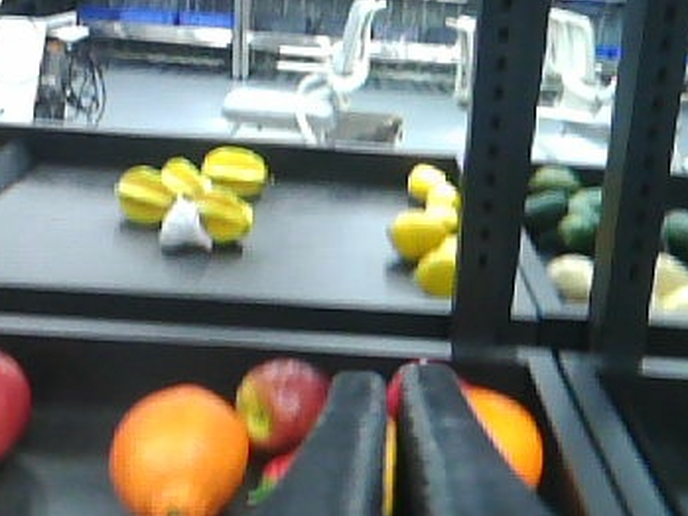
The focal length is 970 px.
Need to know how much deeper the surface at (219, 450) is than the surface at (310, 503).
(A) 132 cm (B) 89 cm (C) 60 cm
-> C
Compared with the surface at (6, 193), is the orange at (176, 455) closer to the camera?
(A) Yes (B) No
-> A
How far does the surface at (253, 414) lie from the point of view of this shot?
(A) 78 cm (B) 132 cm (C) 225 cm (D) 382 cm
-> A
